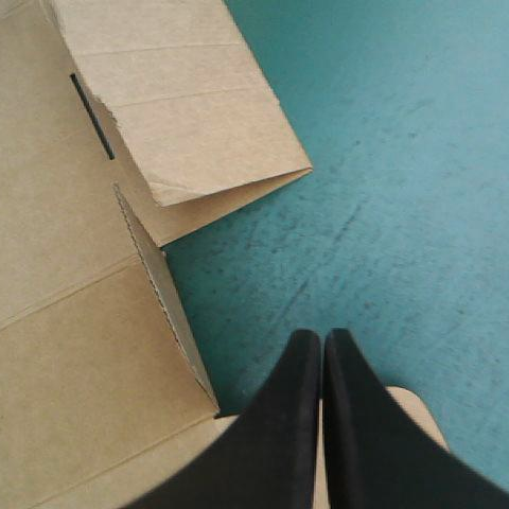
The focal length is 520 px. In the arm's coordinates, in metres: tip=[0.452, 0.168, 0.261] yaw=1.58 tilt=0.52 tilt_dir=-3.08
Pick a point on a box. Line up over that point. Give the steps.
Box: at (60, 351)
Where the gripper would land: (322, 337)
Gap right in the image ≈ -0.148 m
Gap up in the image ≈ -0.011 m
Image right, in the arm's axes = (cos(yaw), sin(yaw)) = (cos(1.58), sin(1.58)) = (-0.009, 1.000)
Image up, in the arm's axes = (-sin(yaw), cos(yaw)) = (-1.000, -0.009)
Move = gap right × image right + gap up × image up = -0.148 × (-0.009, 1.000) + (-0.011) × (-1.000, -0.009) = (0.012, -0.148) m
New position = tip + move = (0.452, 0.168) + (0.012, -0.148) = (0.464, 0.020) m
Length of the move = √(0.012² + (-0.148)²) = 0.148 m
Lined up before the move (within 0.02 m)? 0.148 ≥ 0.02, so no
